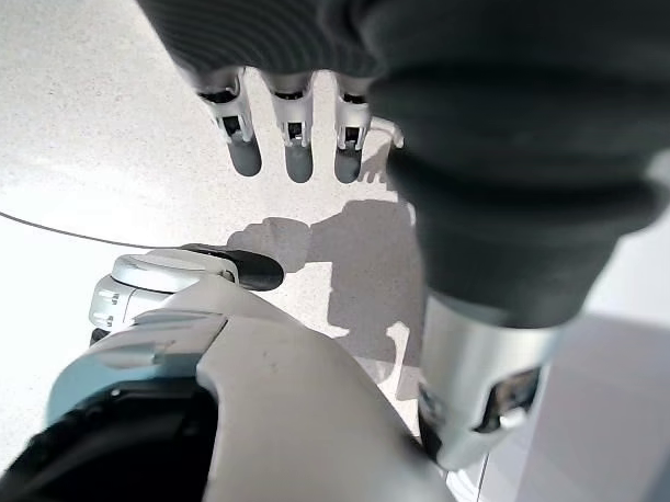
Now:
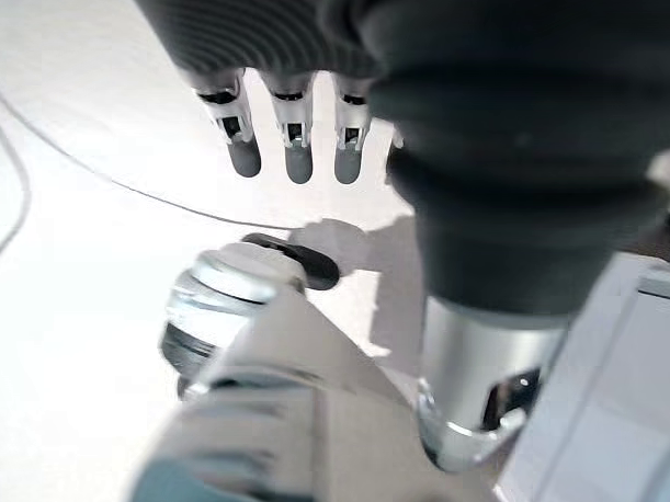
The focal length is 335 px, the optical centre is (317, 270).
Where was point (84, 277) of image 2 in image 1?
[11, 316]
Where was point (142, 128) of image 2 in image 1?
[52, 154]
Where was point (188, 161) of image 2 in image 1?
[107, 181]
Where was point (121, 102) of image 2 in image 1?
[25, 130]
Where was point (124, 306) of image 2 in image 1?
[59, 339]
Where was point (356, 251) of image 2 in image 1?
[296, 248]
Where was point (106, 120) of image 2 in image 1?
[12, 149]
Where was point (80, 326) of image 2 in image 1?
[14, 368]
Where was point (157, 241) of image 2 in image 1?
[86, 267]
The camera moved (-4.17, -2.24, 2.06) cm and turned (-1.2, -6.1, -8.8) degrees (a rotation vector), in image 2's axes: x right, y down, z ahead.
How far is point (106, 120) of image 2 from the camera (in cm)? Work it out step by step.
Same point in image 1: (12, 149)
Lens distortion: small
Corrected for the turn = (12, 149) rotated by (1.2, 6.1, 8.8) degrees = (90, 112)
Parallax in x = 90 - 106 = -16 px
Pixels from centre = 90 - 317 = -227 px
Depth = (focal length * move right - pixels from centre * move ahead) / parallax = (335 * (-4.17) - (-227) * 2.06) / (-16) = (-1396.95 - (-467.62)) / (-16) = -929.33 / (-16) = 58.1 cm
